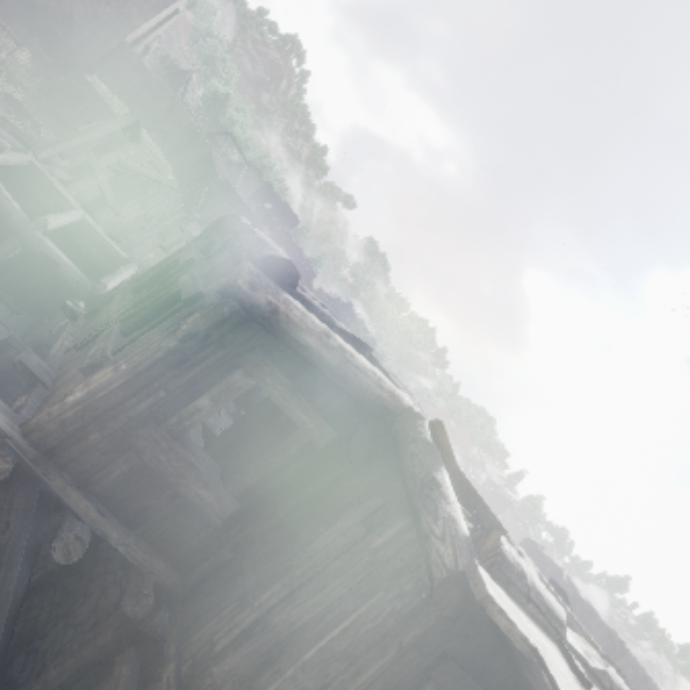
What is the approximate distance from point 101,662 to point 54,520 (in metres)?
4.19

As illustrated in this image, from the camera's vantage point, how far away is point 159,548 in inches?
274

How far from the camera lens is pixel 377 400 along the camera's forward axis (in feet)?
23.4

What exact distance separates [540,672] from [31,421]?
4821 millimetres

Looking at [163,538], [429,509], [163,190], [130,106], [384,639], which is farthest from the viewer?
[130,106]

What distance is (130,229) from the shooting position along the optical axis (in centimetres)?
2148

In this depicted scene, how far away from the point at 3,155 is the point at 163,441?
14.7 meters

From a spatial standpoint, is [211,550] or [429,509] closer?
[429,509]

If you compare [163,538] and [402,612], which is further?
[163,538]

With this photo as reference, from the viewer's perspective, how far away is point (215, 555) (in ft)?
23.2

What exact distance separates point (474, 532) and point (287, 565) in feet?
6.16

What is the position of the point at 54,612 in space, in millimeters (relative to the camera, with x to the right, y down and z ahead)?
(-3435, 3107, 8082)

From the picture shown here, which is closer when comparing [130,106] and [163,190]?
[163,190]

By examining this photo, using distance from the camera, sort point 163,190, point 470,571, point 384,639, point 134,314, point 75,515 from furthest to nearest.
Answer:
point 163,190, point 134,314, point 75,515, point 384,639, point 470,571

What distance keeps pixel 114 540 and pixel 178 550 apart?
0.73 metres

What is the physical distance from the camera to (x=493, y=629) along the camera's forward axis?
5.26 meters

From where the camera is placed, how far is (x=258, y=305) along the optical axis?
21.2 ft

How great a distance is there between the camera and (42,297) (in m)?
19.8

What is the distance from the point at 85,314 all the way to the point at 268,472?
206 inches

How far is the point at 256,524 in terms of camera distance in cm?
713

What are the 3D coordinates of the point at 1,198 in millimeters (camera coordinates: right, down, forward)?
(-9181, -3946, 17156)

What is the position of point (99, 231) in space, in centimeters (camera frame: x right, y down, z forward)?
(-759, -356, 2002)

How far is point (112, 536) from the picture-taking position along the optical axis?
6.55 metres
